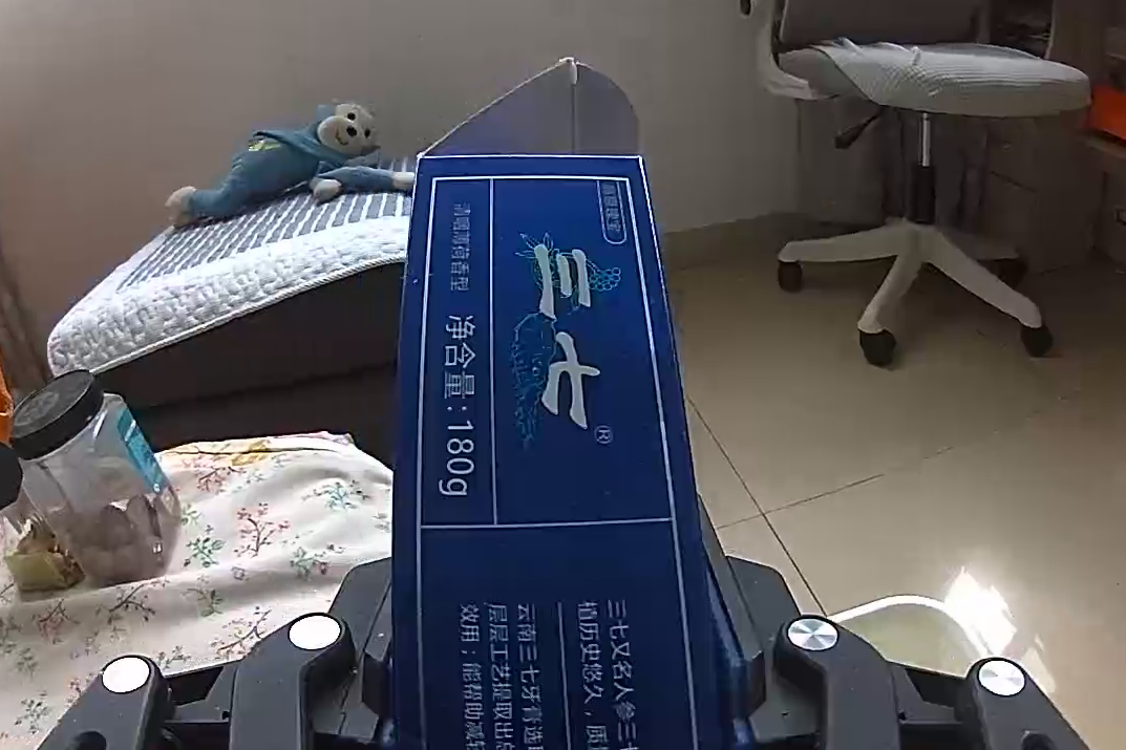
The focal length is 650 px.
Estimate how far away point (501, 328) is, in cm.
10.0
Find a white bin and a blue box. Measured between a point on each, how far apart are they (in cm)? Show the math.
White bin: at (914, 631), depth ≈ 31.7 cm
Blue box: at (553, 618), depth ≈ 8.4 cm
Difference in the image plane ≈ 24.2 cm
Depth difference = 31.7 - 8.4 = 23.3 cm
Distance = √(difference in the image plane² + depth difference²) = √(24.2² + 23.3²) = 33.6 cm
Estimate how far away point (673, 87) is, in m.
1.24
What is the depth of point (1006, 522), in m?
0.65
